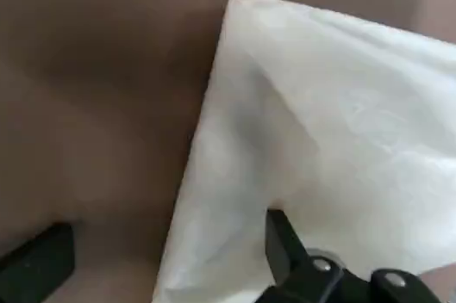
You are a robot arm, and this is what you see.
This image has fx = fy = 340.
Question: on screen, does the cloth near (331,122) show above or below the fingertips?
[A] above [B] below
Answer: A

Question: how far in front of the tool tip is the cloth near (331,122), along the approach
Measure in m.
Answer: 0.006 meters

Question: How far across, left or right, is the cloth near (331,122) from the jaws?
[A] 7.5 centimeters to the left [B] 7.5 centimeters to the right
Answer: B

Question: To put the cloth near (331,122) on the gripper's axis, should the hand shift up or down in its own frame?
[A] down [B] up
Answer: B

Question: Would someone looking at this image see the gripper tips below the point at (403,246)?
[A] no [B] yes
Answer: A

